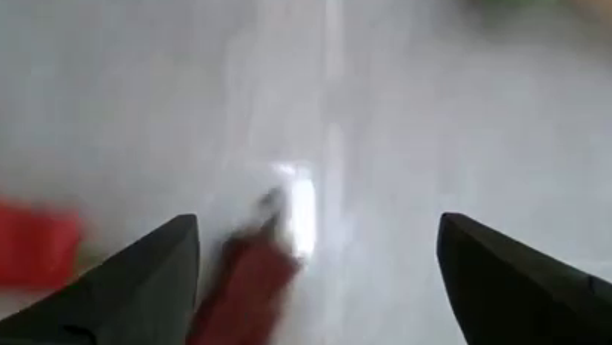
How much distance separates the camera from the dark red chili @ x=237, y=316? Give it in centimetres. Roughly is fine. 19 cm.
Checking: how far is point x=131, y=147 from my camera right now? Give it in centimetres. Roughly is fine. 22 cm.
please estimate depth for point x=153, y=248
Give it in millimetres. 86 mm.
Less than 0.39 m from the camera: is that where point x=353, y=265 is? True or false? True.
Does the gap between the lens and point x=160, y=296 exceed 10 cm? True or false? False.
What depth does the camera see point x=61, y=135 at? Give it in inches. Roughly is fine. 8 in.
